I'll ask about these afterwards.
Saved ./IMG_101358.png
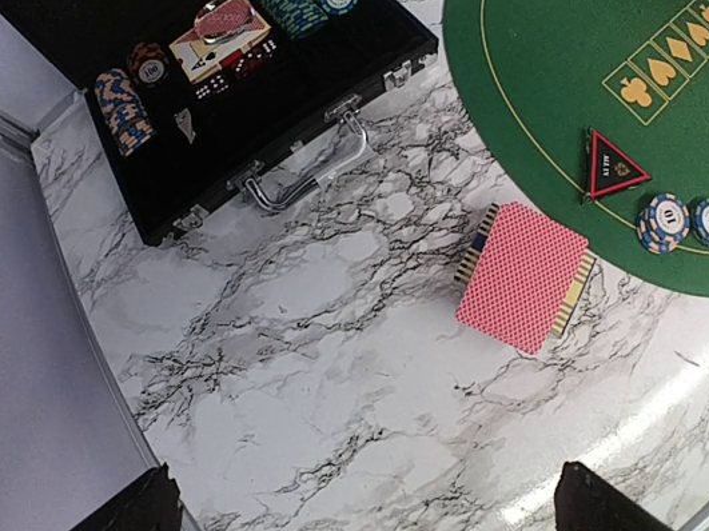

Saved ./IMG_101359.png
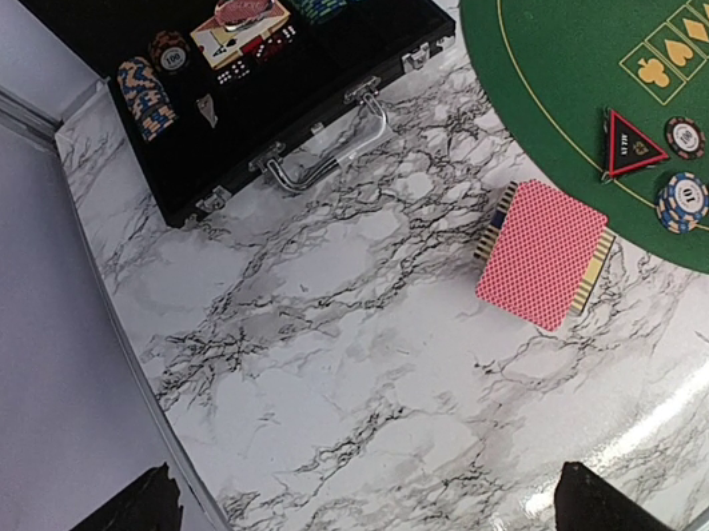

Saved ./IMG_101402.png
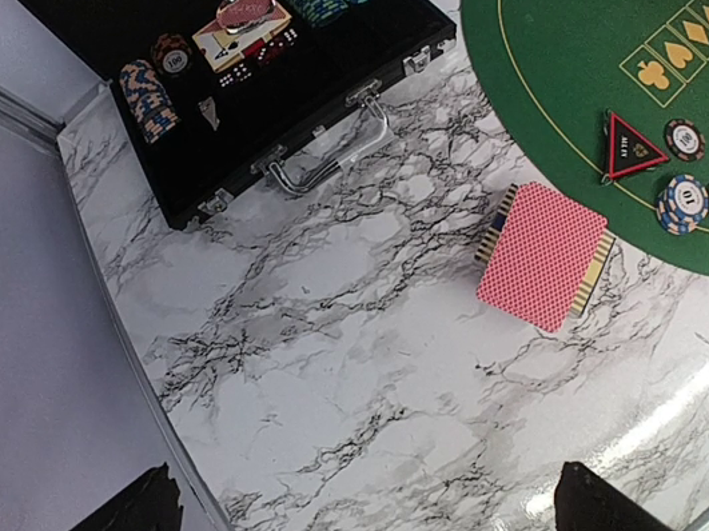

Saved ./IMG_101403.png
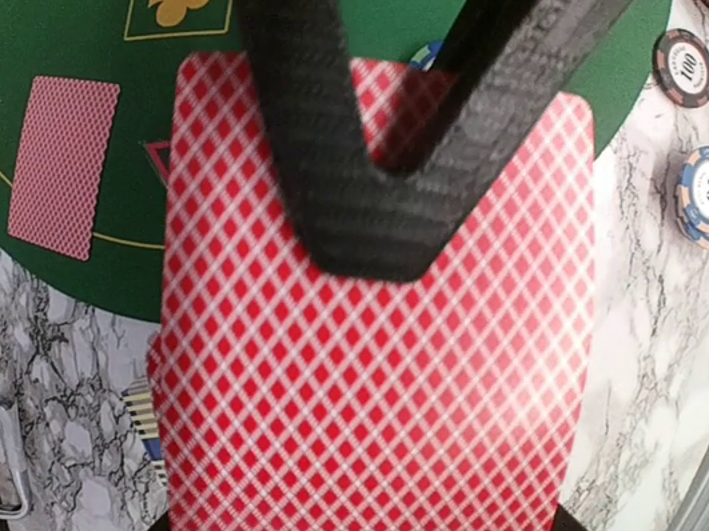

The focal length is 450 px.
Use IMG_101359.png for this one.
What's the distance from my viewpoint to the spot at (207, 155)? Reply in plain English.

Roughly 38.2 centimetres from the viewpoint.

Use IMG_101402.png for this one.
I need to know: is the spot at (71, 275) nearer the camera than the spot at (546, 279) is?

No

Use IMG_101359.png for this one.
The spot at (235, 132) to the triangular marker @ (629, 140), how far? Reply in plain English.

I get 33.4 centimetres.

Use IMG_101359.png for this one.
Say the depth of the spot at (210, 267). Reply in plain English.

The spot at (210, 267) sits about 37.7 centimetres away.

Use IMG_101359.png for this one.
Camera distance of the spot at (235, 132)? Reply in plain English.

Roughly 37.8 centimetres.

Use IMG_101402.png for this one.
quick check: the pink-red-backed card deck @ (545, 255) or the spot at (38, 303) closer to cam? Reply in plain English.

The pink-red-backed card deck @ (545, 255) is closest.

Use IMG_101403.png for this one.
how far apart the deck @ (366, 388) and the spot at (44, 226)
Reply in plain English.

The distance is about 21.8 centimetres.

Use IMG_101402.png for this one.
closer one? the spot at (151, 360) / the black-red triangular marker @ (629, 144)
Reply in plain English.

the black-red triangular marker @ (629, 144)

